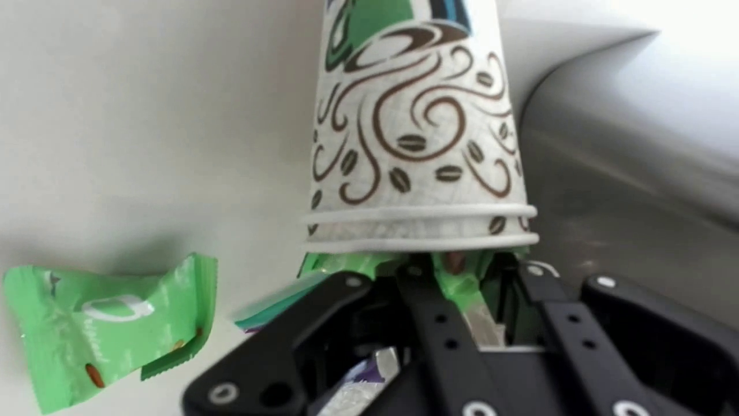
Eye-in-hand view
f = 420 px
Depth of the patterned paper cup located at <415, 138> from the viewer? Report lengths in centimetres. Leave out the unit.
12.5
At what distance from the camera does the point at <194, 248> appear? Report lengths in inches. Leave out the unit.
9.2
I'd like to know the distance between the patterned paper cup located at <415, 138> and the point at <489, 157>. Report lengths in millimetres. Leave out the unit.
23
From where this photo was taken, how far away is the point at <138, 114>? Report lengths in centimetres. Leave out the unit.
19.8
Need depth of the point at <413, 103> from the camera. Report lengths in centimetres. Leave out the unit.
12.7
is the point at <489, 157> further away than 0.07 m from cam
yes
